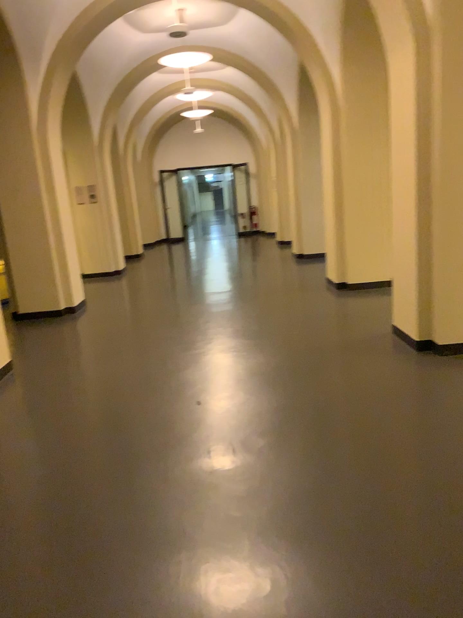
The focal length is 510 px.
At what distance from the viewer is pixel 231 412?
3.28 m

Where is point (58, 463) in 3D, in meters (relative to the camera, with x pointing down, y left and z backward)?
(0.88, 0.95, -2.81)

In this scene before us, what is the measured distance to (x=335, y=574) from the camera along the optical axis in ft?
6.09

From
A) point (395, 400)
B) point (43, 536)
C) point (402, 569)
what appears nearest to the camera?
point (402, 569)

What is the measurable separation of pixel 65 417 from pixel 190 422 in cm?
88

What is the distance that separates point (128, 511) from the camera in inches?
91.7

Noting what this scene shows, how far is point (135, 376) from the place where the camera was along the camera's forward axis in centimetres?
410

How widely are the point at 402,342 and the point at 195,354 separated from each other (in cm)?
176

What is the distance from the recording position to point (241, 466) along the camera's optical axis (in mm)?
2643

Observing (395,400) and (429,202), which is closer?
(395,400)

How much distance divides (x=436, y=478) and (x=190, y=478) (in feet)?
3.86

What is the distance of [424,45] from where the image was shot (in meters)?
3.69

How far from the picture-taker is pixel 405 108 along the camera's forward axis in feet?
12.7

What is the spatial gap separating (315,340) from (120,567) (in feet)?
9.50

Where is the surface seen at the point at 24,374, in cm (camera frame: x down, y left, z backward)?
(61, 175, -435)

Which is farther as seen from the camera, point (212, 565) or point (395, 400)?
point (395, 400)

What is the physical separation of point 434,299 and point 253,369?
1505 millimetres

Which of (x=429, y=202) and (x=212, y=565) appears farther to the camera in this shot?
(x=429, y=202)

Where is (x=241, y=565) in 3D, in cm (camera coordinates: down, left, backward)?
(100, -4, -195)

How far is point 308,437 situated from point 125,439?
1.07 m

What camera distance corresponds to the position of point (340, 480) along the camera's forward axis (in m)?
2.44

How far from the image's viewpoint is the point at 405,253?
13.4 ft

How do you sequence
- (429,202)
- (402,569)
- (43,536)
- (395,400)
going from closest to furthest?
(402,569)
(43,536)
(395,400)
(429,202)
